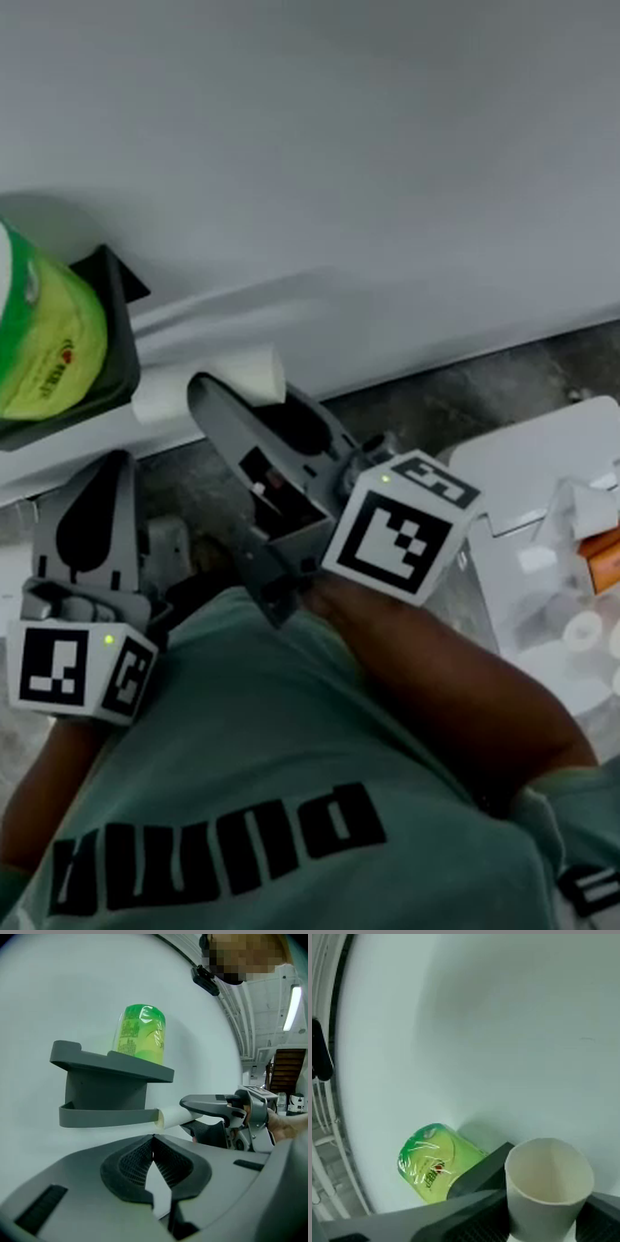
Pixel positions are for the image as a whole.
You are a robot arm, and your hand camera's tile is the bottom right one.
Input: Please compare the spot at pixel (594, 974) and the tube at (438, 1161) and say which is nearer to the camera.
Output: spot at pixel (594, 974)
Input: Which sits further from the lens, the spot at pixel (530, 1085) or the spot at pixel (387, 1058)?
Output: spot at pixel (387, 1058)
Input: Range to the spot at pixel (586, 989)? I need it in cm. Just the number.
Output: 11.4
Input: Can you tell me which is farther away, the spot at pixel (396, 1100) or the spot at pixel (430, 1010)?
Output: spot at pixel (396, 1100)
